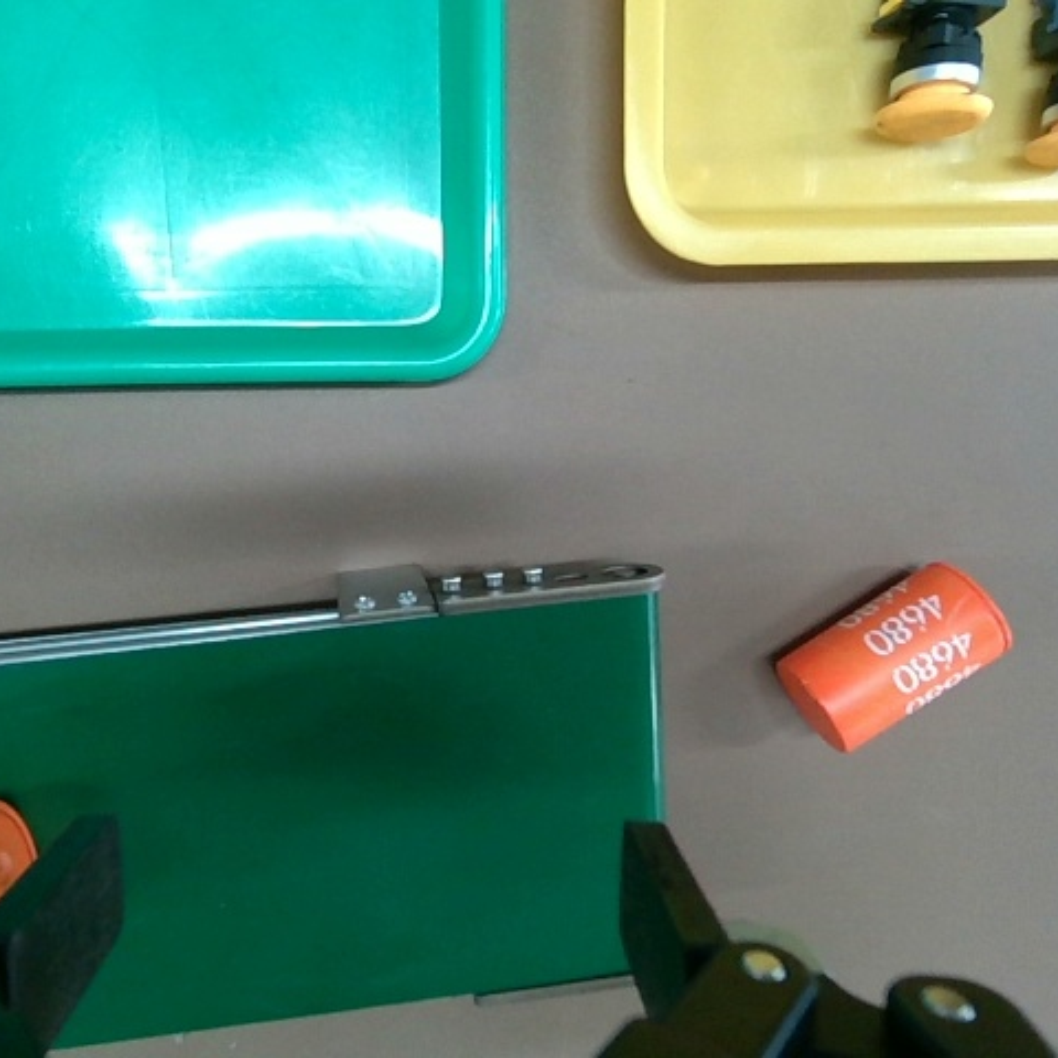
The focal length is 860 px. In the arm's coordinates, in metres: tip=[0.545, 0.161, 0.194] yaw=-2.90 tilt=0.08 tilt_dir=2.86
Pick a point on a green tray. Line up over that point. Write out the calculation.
Green tray: pixel (40, 192)
Going straight down, the gripper lands at: (374, 649)
Gap right in the image ~ -0.122 m
Gap up in the image ~ 0.164 m
Image right, in the arm's axes = (cos(yaw), sin(yaw)) = (cos(-2.90), sin(-2.90)) = (-0.971, -0.239)
Image up, in the arm's axes = (-sin(yaw), cos(yaw)) = (0.239, -0.971)
Move = gap right * image right + gap up * image up = -0.122 * (-0.971, -0.239) + 0.164 * (0.239, -0.971) = (0.158, -0.130) m
Goal = tip + move = (0.545, 0.161) + (0.158, -0.130) = (0.703, 0.031) m
Length of the move = sqrt(0.158**2 + (-0.130)**2) = 0.205 m
Lined up before moving (within 0.02 m)? 0.205 >= 0.02, so no
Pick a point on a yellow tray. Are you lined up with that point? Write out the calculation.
Yellow tray: pixel (754, 155)
Going straight down, the gripper lands at: (374, 649)
Gap right in the image ~ 0.155 m
Gap up in the image ~ 0.179 m
Image right, in the arm's axes = (cos(yaw), sin(yaw)) = (cos(-2.90), sin(-2.90)) = (-0.971, -0.239)
Image up, in the arm's axes = (-sin(yaw), cos(yaw)) = (0.239, -0.971)
Move = gap right * image right + gap up * image up = 0.155 * (-0.971, -0.239) + 0.179 * (0.239, -0.971) = (-0.108, -0.211) m
Goal = tip + move = (0.545, 0.161) + (-0.108, -0.211) = (0.437, -0.050) m
Length of the move = sqrt((-0.108)**2 + (-0.211)**2) = 0.237 m
Lined up (within 0.02 m)? 0.237 >= 0.02, so no
